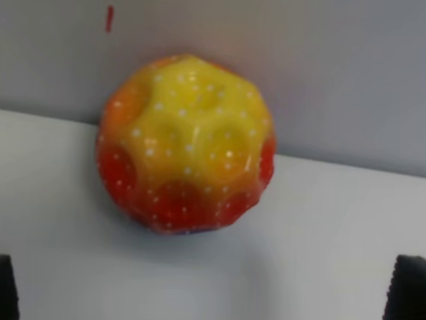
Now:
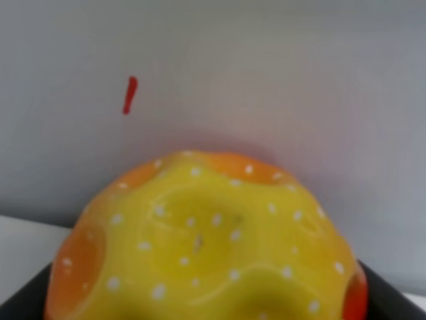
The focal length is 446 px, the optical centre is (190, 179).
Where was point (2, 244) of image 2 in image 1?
[25, 134]
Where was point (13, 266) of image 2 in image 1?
[34, 147]
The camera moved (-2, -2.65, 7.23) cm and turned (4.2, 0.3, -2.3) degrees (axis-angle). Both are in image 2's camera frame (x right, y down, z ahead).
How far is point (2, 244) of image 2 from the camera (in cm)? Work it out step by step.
Match in image 1: (25, 134)
Lens distortion: small
Without the rotation = (25, 134) rotated by (-4.2, -0.3, 2.3) degrees = (24, 160)
Parallax in y = 160 − 244 = -84 px
Pixels from centre = 160 − 179 = -19 px
Depth = (focal length × move down − pixels from centre × move ahead) / parallax = (446 × (-2.65) − (-19) × 7.23) / (-84) = (-1181.9 − (-137.37)) / (-84) = -1044.53 / (-84) = 12.4 cm
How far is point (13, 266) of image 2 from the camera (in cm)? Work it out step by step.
Match in image 1: (34, 147)
Lens distortion: small
Without the rotation = (34, 147) rotated by (-4.2, -0.3, 2.3) degrees = (33, 173)
Parallax in y = 173 − 266 = -93 px
Pixels from centre = 173 − 179 = -6 px
Depth = (focal length × move down − pixels from centre × move ahead) / parallax = (446 × (-2.65) − (-6) × 7.23) / (-93) = (-1181.9 − (-43.38)) / (-93) = -1138.52 / (-93) = 12.2 cm
